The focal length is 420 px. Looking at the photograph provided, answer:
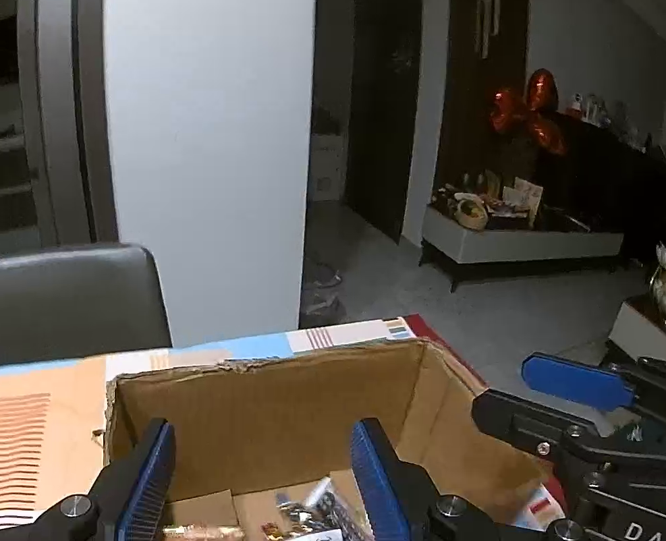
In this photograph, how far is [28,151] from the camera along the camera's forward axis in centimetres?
108.7

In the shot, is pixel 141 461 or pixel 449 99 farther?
pixel 449 99

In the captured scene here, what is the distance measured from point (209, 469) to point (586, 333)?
2424 mm

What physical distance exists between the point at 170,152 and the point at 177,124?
0.086 meters

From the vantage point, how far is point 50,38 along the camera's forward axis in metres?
0.912

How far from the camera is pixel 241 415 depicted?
10.63 inches

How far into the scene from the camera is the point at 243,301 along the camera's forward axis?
140.3 centimetres

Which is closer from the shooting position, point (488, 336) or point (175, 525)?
point (175, 525)

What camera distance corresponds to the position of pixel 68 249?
1.642ft

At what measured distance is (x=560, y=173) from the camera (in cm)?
255.8

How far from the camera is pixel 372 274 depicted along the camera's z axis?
2405 millimetres

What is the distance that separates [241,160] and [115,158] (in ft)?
1.220

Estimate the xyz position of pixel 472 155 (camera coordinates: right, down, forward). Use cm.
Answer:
(86.8, -71.1, 238.4)

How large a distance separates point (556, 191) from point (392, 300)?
5.088 feet

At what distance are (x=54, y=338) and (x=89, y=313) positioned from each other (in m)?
0.065

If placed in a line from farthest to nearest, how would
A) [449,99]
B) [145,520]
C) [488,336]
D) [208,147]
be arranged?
[449,99] > [488,336] > [208,147] > [145,520]

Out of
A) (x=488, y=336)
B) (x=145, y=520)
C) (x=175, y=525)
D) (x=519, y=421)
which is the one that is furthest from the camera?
(x=488, y=336)

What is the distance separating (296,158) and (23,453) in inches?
43.63

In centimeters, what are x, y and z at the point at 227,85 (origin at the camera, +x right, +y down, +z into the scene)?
(-27.6, -53.3, 106.9)

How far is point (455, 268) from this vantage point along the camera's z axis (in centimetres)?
241.0

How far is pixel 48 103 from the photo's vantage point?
1013 millimetres

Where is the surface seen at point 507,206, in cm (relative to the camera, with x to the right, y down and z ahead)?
(106.2, -40.5, 233.7)

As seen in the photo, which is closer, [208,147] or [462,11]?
[208,147]
